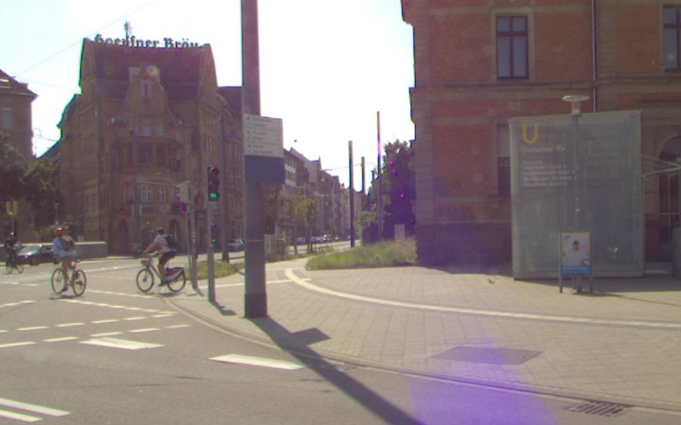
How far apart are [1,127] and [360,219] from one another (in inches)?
1429

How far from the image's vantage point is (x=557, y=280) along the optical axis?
63.9 ft

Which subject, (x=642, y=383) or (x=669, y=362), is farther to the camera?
(x=669, y=362)

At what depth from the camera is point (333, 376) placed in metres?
8.71

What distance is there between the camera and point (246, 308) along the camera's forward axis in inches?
653

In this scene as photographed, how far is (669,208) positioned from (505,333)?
19.0 meters

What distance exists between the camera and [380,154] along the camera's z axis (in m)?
73.7

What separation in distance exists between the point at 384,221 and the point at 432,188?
45.0m

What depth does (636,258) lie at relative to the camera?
19.0 m

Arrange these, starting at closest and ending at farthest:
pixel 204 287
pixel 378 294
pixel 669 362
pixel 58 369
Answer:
pixel 669 362, pixel 58 369, pixel 378 294, pixel 204 287

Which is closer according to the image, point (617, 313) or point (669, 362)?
point (669, 362)

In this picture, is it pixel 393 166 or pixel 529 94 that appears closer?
pixel 529 94

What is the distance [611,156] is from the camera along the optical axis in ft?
63.1

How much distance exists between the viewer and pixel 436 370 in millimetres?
8987

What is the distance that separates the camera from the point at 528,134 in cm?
1979

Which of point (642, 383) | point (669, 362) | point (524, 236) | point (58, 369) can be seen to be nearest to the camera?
point (642, 383)

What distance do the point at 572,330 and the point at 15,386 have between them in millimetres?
7437

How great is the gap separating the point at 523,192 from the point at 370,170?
54293mm

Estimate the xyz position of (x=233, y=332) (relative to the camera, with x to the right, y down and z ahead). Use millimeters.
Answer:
(-1779, 1965, 12983)

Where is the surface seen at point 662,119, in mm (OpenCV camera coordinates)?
(11964, -3319, 27064)

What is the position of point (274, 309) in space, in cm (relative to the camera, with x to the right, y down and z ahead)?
(-133, 195, 1586)

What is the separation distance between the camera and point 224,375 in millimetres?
8868

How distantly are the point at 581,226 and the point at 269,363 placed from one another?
1209 centimetres
